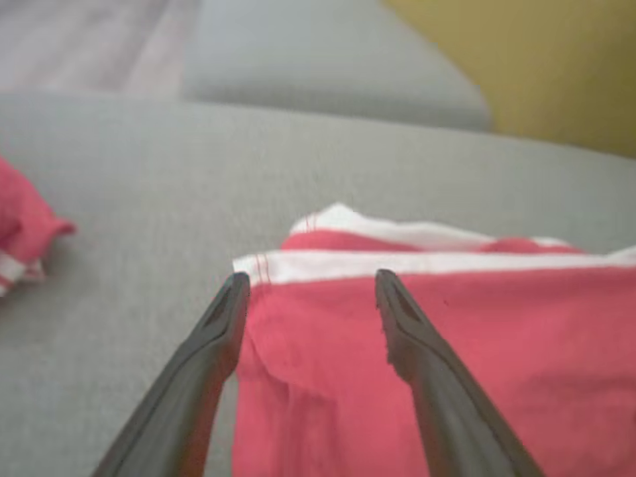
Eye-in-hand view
[request] distance from camera to the spot at 631,142?
[reply] 59.8 cm.
[request] the spot at 260,218 further from lens than the spot at 532,193
[reply] No.
[request] What depth does the camera see the spot at 9,421 at?
[reply] 11.8 cm.
[request] I want to know how far the spot at 416,359 is from the camera.
[reply] 7.5 cm.
[request] Is the spot at 103,75 less than 84 cm away from where the picture was taken?
[reply] No.
